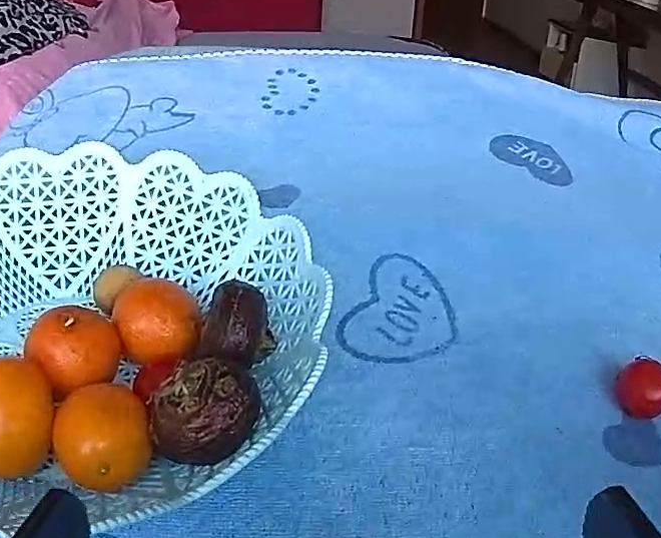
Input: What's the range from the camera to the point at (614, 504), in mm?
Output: 94
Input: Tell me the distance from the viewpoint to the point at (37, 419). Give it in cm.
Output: 19.0
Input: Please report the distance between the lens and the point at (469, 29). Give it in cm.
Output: 470.8
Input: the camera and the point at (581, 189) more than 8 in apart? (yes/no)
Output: Yes.
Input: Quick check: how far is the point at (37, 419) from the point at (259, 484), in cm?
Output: 8.3
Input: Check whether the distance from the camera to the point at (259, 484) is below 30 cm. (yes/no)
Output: Yes.
